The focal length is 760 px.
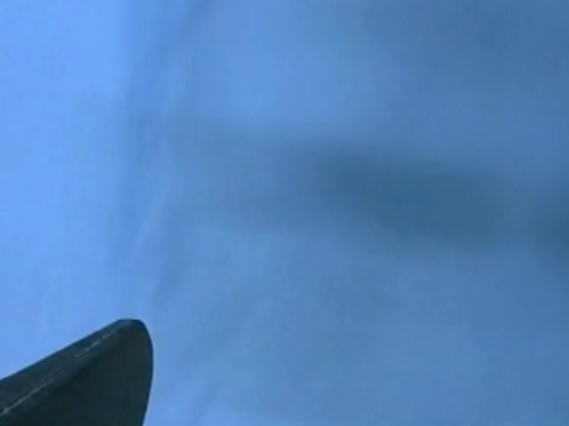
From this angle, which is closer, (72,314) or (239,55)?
(239,55)

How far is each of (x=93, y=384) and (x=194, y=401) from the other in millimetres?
126

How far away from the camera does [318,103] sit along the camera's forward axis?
20.5cm

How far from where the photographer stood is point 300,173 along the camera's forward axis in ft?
0.700

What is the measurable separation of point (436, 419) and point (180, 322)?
0.085 meters

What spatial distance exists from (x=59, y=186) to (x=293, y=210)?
0.067 meters

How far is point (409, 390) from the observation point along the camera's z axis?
23.4 centimetres

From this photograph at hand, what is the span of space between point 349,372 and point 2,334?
4.27 inches

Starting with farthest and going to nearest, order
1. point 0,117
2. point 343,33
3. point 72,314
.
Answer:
point 72,314 → point 0,117 → point 343,33

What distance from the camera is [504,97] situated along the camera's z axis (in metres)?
0.197

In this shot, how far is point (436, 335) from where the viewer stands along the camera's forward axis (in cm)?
22.6

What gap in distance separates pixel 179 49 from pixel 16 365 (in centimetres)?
11.7

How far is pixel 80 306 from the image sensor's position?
0.786ft

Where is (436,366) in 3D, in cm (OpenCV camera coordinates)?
(4.7, 4.7, 22.9)

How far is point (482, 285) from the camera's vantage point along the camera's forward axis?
8.55 inches

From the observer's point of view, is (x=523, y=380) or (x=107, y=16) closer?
(x=107, y=16)

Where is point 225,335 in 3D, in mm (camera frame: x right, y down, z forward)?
(-17, 38, 236)

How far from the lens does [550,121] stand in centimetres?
19.7

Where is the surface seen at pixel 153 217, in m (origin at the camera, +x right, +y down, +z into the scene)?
(-0.037, 0.002, 0.225)

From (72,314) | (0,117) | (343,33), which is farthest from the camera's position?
(72,314)

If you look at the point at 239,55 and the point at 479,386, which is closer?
the point at 239,55

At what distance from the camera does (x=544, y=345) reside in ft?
0.726

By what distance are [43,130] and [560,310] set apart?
15.6 cm
